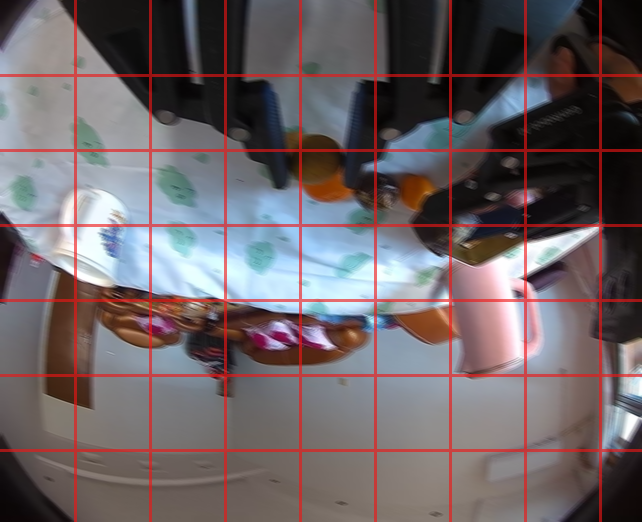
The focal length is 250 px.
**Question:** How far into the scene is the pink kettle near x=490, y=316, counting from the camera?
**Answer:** around 0.3 m

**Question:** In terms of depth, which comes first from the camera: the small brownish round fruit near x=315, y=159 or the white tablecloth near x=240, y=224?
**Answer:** the small brownish round fruit

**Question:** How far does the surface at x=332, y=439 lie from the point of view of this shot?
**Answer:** around 2.4 m

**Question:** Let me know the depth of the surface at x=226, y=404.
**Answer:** around 3.7 m

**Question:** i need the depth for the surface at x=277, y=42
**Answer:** around 0.1 m

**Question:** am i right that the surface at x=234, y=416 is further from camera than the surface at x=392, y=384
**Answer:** yes

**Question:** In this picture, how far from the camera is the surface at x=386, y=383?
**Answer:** around 2.4 m

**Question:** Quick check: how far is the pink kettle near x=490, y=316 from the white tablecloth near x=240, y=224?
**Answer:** around 0.4 m

